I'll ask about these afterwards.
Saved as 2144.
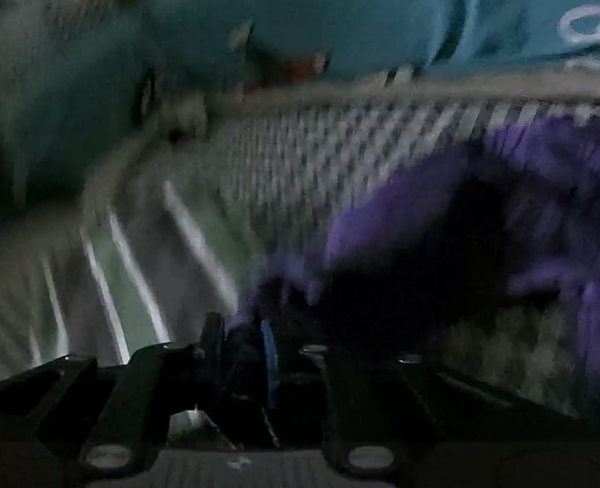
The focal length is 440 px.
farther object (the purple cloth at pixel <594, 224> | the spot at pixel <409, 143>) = spot at pixel <409, 143>
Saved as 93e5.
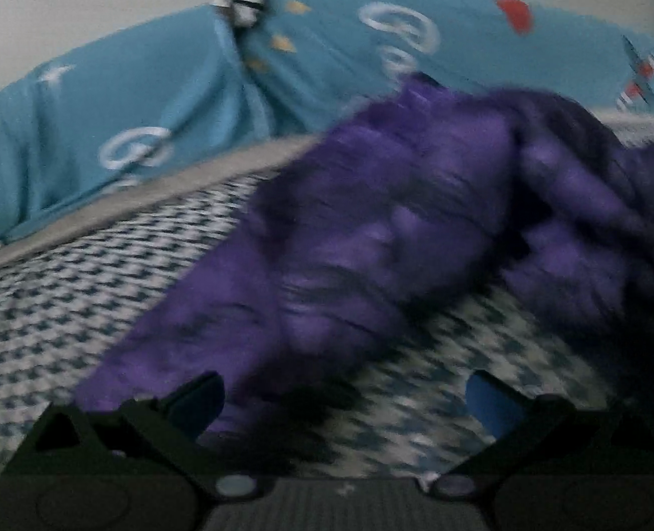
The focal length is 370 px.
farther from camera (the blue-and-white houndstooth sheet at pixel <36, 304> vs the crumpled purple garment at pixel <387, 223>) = blue-and-white houndstooth sheet
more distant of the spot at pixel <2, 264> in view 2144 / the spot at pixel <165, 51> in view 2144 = spot at pixel <165, 51> in view 2144
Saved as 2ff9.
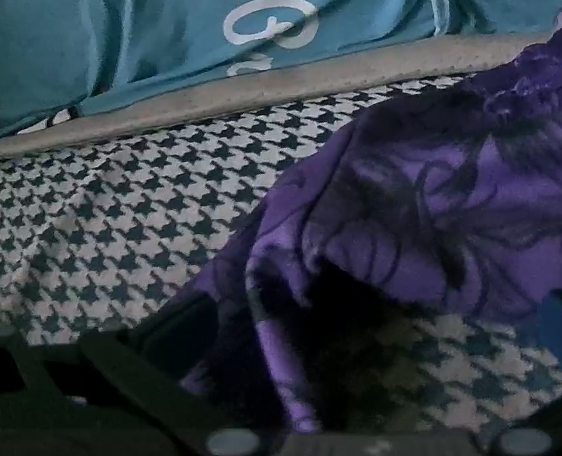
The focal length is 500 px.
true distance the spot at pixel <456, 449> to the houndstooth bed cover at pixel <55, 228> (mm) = 324
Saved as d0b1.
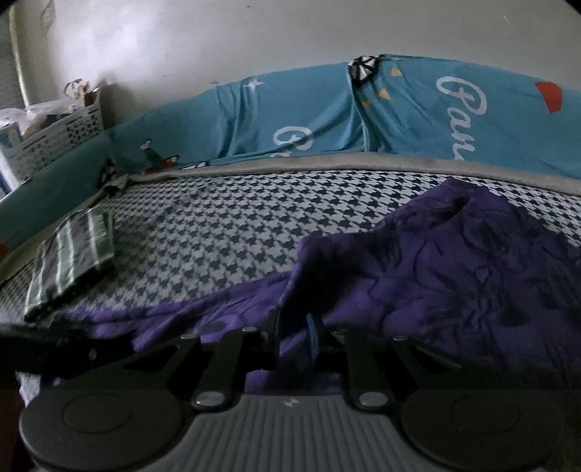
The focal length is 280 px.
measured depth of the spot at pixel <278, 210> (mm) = 357
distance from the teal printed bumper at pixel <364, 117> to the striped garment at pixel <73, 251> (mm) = 494
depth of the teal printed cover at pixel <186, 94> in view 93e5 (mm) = 314
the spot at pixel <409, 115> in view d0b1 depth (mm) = 370
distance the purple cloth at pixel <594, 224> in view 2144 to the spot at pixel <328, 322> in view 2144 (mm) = 158
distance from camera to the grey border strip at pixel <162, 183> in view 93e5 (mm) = 326
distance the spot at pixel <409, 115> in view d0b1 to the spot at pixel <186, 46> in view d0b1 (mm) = 545
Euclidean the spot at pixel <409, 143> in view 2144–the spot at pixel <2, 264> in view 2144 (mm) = 458
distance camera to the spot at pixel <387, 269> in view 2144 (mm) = 226
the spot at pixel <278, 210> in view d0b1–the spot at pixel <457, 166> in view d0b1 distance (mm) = 269
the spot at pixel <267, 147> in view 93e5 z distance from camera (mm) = 343
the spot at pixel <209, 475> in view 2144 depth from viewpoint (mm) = 53
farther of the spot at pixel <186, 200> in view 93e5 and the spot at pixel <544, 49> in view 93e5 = spot at pixel <544, 49> in view 93e5
